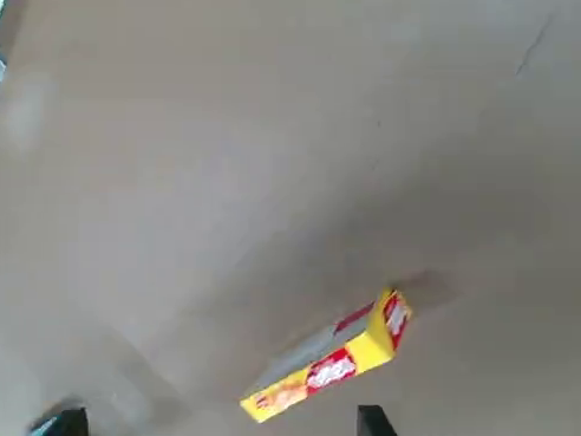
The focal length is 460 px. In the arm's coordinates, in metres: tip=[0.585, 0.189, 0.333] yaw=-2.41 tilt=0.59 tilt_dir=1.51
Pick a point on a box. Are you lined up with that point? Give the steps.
Box: at (359, 343)
Going straight down, the gripper lands at: (398, 149)
Gap right in the image ≈ 0.003 m
Gap up in the image ≈ -0.158 m
Image right, in the arm's axes = (cos(yaw), sin(yaw)) = (cos(-2.41), sin(-2.41)) = (-0.744, -0.668)
Image up, in the arm's axes = (-sin(yaw), cos(yaw)) = (0.668, -0.744)
Move = gap right · image right + gap up · image up = 0.003 · (-0.744, -0.668) + (-0.158) · (0.668, -0.744) = (-0.108, 0.116) m
New position = tip + move = (0.585, 0.189) + (-0.108, 0.116) = (0.477, 0.305) m
Distance to move = √((-0.108)² + 0.116²) = 0.158 m
Lined up (within 0.02 m)? 0.158 ≥ 0.02, so no
